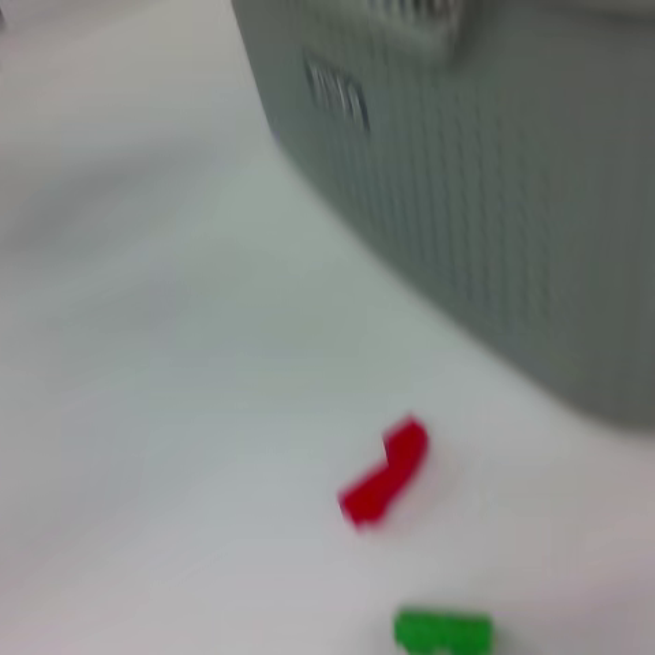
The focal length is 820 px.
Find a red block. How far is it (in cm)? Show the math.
Location: (386, 475)
Edge pixels: (350, 521), (423, 427)
Span in pixels = √((423 − 350)² + (521 − 427)²) = 119 px
True span ≈ 5.0 cm
Distance from the camera = focal length × true span ÷ span in pixels = 820 × 5.0 ÷ 119 = 34.5 cm
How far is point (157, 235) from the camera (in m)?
0.509
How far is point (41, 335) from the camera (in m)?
0.468
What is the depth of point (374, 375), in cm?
38.1
